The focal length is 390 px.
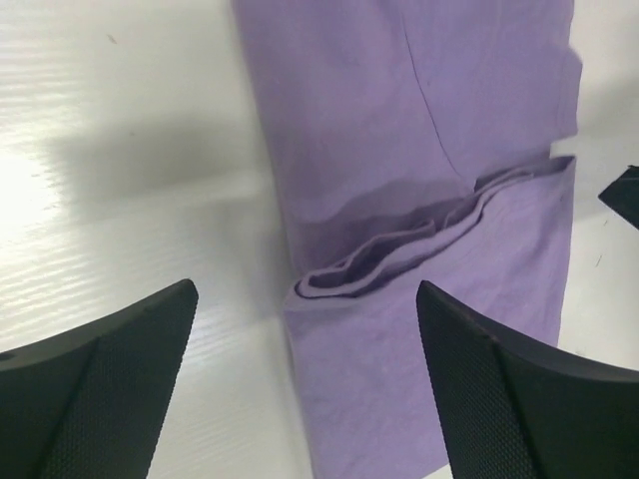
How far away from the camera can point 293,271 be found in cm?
22.1

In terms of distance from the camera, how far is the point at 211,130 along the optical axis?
18.4 centimetres

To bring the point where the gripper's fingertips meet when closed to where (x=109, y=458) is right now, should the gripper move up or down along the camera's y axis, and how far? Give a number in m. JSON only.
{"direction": "down", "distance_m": 0.033}

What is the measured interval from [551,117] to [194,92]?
22.9 cm

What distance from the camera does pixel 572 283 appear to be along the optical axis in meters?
0.341

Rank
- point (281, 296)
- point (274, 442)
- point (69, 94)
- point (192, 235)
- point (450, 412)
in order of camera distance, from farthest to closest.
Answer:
point (274, 442) → point (281, 296) → point (192, 235) → point (69, 94) → point (450, 412)

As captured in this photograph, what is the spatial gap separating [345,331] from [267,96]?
139mm

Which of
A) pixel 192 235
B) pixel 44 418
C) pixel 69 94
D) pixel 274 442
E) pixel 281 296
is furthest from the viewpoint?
pixel 274 442

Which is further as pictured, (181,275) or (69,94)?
(181,275)

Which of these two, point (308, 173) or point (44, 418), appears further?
point (308, 173)

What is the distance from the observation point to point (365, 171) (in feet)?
0.699

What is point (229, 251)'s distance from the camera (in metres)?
0.203

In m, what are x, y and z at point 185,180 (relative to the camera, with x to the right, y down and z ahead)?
(-0.064, -0.030, 0.186)

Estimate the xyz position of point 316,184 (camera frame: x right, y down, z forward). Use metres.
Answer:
(-0.002, -0.031, 0.205)

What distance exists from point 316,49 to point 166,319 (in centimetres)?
14.5

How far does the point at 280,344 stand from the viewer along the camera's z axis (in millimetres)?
231

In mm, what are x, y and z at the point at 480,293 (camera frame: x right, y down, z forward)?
(114, 36, 278)

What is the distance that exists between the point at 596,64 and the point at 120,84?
31.5cm

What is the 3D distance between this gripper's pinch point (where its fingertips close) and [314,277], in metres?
0.050

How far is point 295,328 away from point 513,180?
0.174 meters

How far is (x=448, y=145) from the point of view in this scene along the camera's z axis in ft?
0.752

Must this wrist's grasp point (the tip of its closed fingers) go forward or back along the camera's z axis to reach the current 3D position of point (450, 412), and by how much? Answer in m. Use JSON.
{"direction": "back", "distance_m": 0.039}

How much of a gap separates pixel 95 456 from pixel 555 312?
0.322m

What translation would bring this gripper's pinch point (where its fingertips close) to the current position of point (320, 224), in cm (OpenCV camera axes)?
(0.7, -2.7, 6.3)

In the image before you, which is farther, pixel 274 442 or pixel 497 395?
pixel 274 442

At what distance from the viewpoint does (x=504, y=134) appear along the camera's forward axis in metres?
0.245

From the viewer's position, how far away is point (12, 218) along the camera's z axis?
0.528 ft
